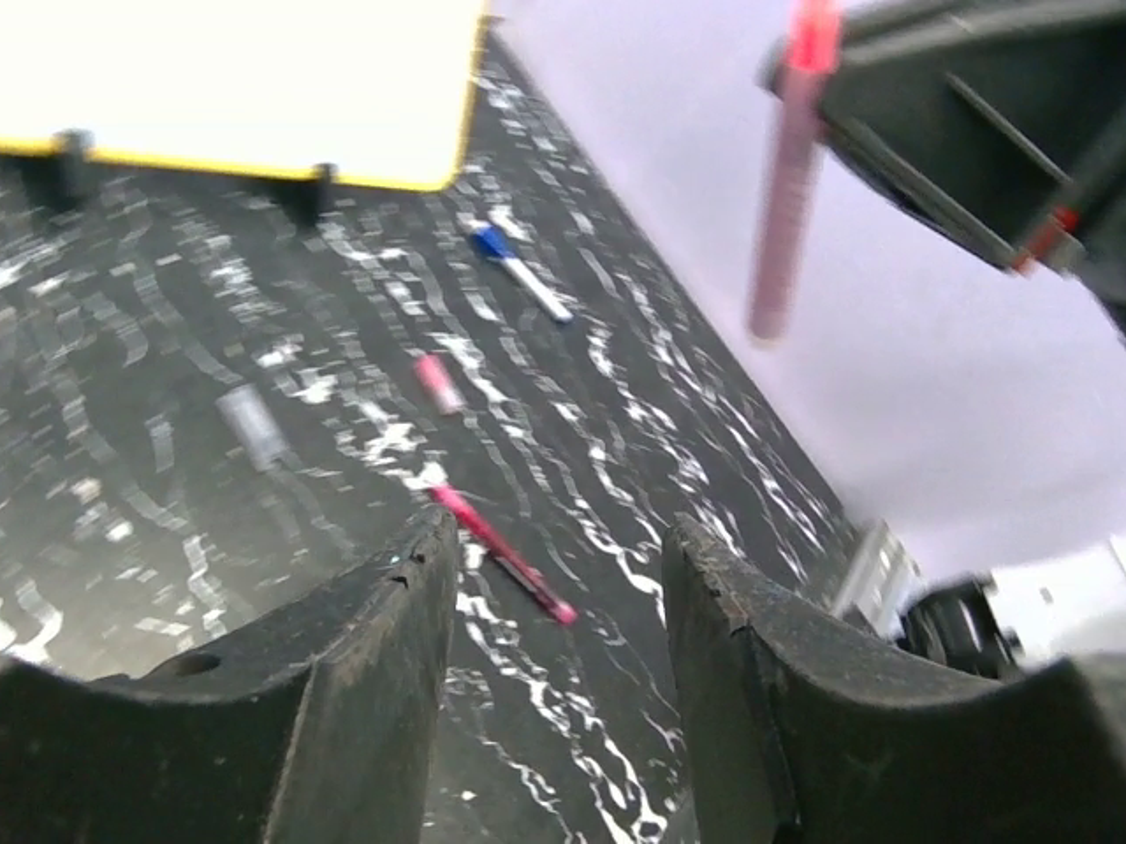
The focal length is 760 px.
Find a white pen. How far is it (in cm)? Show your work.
Location: (486, 232)
Endpoints: (469, 220), (570, 321)
Apparent size = sqrt((570 - 469)**2 + (321 - 220)**2) = 143 px
Real size ~ 11.8 cm
Distance from the camera = focal length * real size / apparent size = 760 * 11.8 / 143 = 62.7 cm
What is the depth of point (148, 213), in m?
0.41
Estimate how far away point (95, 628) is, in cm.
29.2
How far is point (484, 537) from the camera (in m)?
0.45
